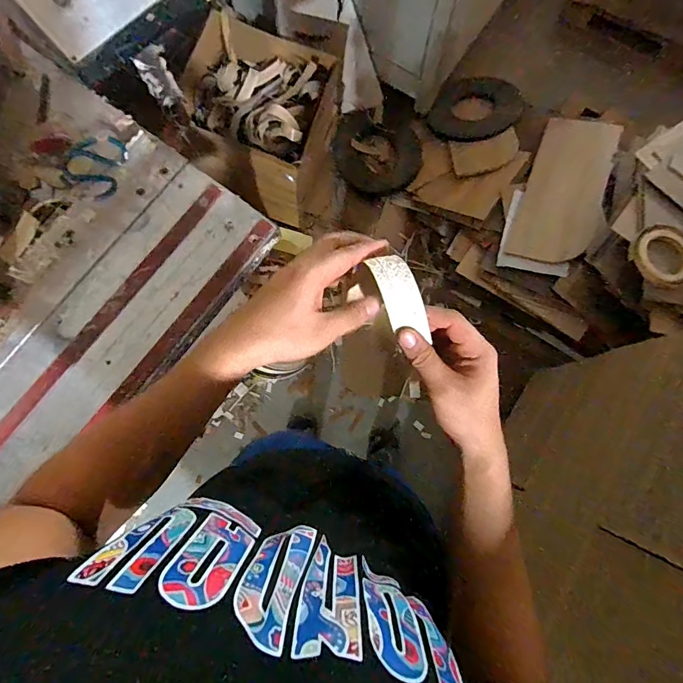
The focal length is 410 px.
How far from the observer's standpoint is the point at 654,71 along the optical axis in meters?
1.586

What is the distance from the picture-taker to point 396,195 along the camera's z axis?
156.7 cm

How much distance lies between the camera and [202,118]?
4.575 ft

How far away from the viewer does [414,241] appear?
5.176 ft

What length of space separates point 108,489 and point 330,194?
1.430 meters

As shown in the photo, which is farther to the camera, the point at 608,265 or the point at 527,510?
the point at 608,265

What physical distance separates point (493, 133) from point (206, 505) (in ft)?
5.205

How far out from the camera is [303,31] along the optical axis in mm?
1374

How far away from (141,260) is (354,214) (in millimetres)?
1014

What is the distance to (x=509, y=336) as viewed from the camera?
1389mm

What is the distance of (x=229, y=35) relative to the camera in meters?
1.305

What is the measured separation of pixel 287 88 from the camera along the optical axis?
1.340m

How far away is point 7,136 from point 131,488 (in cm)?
85.2

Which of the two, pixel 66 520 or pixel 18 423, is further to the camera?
pixel 18 423

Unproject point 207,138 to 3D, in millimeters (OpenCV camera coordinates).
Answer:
(-410, -624, 1255)

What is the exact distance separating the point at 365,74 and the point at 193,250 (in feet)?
3.851

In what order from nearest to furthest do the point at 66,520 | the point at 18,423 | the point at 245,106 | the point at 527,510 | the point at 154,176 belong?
the point at 66,520
the point at 18,423
the point at 154,176
the point at 527,510
the point at 245,106

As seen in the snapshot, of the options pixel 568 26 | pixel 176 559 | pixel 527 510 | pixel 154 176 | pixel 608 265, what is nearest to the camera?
pixel 176 559

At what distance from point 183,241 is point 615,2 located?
192.9cm

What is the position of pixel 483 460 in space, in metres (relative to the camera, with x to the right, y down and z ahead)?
(0.134, 0.112, 0.386)

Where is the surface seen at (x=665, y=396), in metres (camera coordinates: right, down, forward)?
(0.580, 0.099, 0.730)

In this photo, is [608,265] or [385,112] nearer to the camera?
[608,265]

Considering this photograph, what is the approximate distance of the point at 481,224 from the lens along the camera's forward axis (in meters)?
1.409
